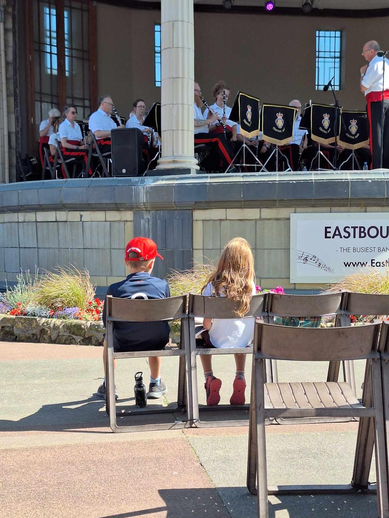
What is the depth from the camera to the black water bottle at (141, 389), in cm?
407.8
